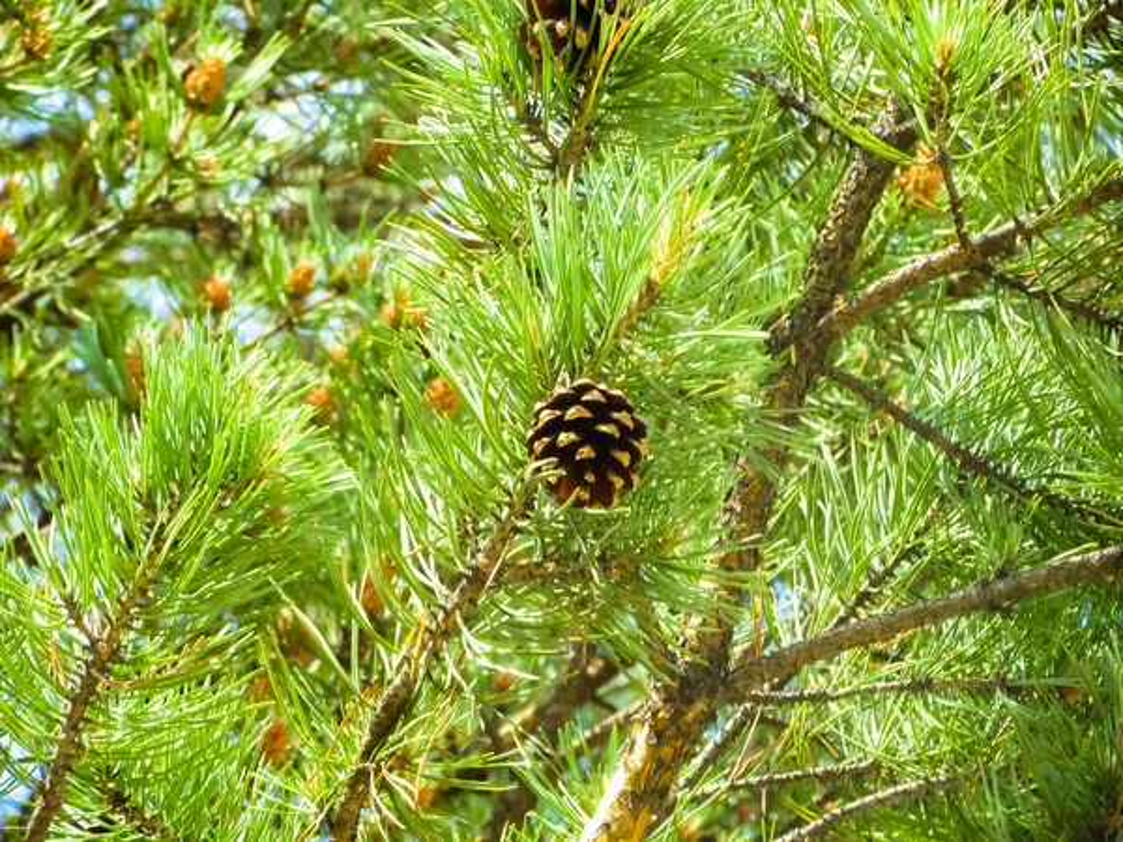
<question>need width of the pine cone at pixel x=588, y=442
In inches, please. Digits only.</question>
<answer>1.7</answer>
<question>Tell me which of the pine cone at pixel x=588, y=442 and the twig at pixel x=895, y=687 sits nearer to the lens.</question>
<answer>pine cone</answer>
